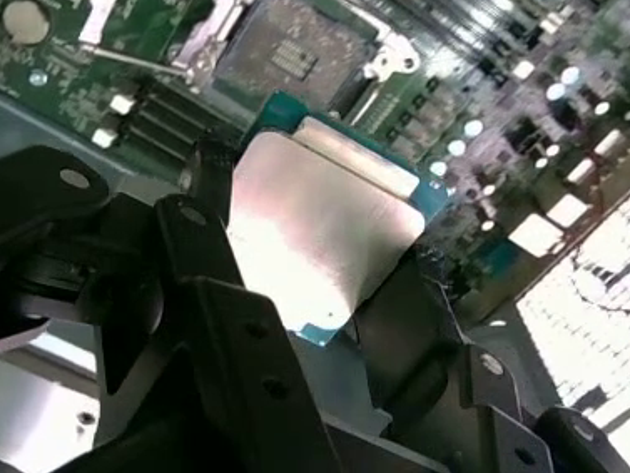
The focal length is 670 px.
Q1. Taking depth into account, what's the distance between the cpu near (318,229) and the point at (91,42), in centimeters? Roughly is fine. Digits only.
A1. 17

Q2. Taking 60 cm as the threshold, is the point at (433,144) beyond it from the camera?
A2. No.

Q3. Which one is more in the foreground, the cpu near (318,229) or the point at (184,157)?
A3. cpu near (318,229)

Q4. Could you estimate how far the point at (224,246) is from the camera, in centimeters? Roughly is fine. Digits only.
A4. 10

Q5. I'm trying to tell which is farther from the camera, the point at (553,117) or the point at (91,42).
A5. point at (553,117)

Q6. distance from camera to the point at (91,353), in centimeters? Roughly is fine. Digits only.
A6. 22

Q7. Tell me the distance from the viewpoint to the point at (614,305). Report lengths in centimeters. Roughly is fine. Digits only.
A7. 44

